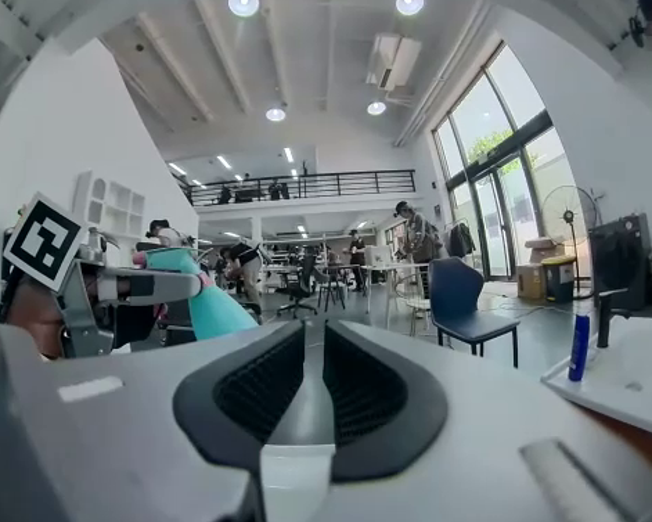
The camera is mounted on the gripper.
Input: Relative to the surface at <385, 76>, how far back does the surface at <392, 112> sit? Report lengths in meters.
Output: 1.96 metres.
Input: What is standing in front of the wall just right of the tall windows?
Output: A pedestal fan
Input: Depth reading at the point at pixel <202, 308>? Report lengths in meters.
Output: 0.22 metres.
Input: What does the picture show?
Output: A wide-angle view over a gripper's dark jaws shows a bright, high-ceilinged workshop with people, desks, chairs, tall windows and a railed upper level.
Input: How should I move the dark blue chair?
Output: Lift it by its backrest and seat.
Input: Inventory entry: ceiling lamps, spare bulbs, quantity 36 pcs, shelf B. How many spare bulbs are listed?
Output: The entry lists 36 pcs of spare bulbs.
